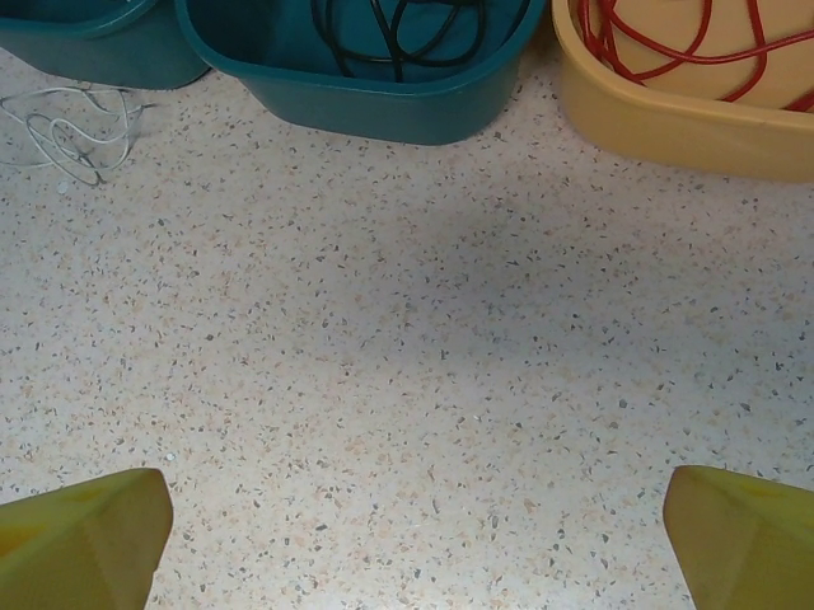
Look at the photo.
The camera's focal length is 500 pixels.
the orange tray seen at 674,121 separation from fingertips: 17.2 cm
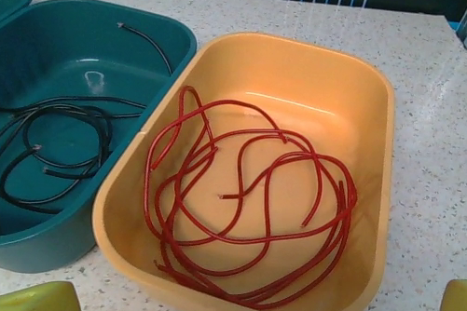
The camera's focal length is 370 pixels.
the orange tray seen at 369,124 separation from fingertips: 24.9 cm
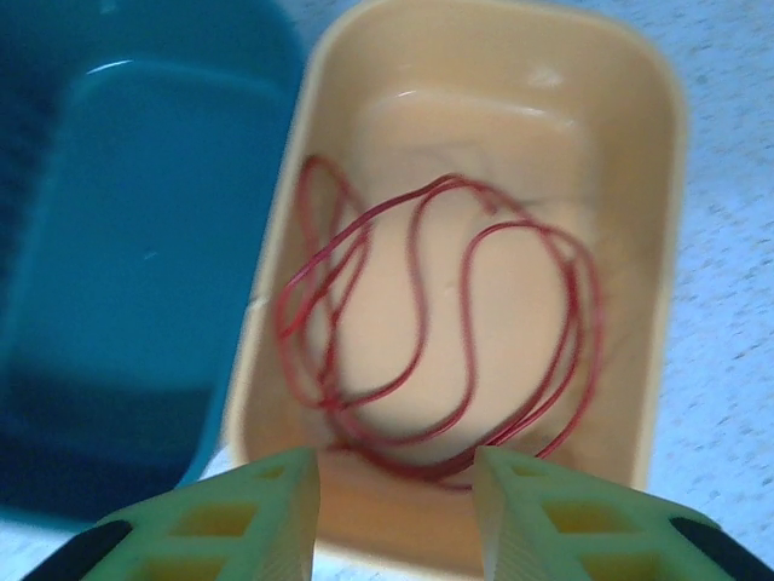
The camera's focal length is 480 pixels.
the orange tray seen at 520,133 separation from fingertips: 22.1 cm
